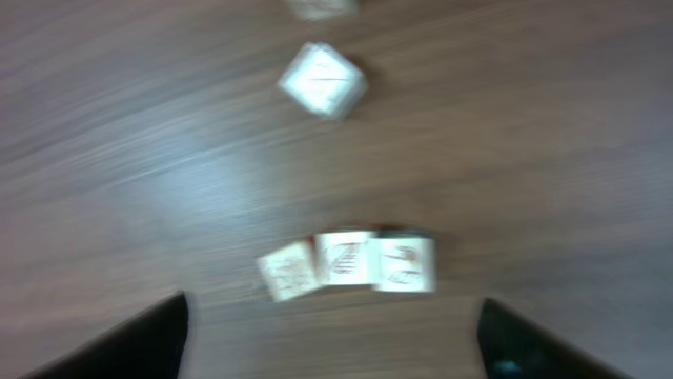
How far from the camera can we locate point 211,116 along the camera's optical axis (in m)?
0.24

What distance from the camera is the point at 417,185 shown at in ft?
0.70

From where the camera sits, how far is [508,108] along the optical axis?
0.665ft

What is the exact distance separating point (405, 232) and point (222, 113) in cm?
15.1

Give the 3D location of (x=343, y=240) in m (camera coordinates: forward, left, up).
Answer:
(0.193, -0.006, -0.029)

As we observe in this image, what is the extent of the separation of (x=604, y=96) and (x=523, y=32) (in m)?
0.06

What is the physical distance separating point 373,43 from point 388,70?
0.065ft

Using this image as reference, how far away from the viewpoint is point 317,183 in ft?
0.75

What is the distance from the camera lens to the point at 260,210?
238mm

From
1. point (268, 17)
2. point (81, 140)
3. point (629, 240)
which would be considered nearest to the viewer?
point (629, 240)

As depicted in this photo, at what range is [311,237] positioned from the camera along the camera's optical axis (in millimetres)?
230

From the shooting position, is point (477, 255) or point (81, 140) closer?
point (477, 255)

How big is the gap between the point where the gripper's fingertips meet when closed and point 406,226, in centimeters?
13.2

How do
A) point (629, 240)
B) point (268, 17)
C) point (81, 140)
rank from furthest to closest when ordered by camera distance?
point (81, 140) > point (268, 17) > point (629, 240)

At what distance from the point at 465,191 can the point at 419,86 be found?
0.07 meters

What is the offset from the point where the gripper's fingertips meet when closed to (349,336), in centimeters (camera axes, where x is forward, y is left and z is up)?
(13.3, -1.1, -6.4)

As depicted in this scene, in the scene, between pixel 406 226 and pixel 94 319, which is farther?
pixel 94 319

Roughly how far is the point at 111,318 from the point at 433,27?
12.49 inches

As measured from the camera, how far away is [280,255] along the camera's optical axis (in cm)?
20.3

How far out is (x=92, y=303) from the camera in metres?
0.27

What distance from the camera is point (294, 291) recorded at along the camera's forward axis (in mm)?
203

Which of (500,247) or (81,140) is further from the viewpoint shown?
(81,140)

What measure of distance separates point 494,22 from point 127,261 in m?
0.31

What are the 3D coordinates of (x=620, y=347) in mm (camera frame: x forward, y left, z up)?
(195, -166, -92)

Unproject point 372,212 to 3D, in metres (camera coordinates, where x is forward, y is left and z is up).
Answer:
(0.221, -0.026, -0.015)

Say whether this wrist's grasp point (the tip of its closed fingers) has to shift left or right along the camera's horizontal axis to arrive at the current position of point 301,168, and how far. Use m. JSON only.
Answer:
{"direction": "left", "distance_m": 0.021}

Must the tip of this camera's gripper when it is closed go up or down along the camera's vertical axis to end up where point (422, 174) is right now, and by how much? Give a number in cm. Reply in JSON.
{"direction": "up", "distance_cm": 4.4}
